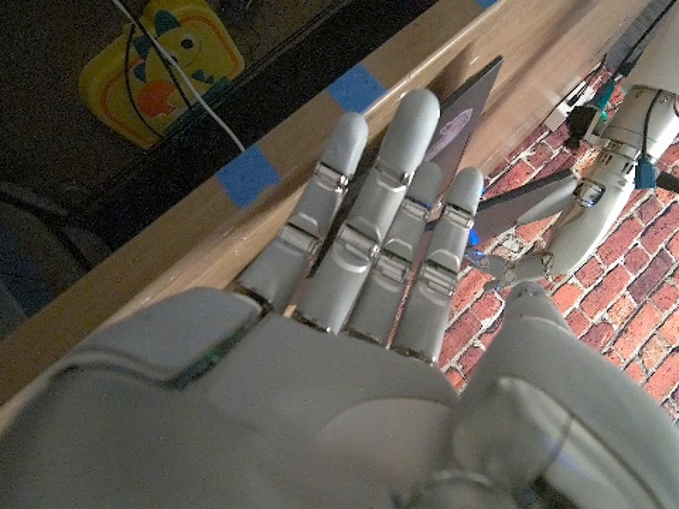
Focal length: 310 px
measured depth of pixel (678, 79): 24 cm
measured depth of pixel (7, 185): 86 cm
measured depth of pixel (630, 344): 79 cm
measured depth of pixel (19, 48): 75 cm
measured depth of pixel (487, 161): 67 cm
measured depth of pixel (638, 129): 26 cm
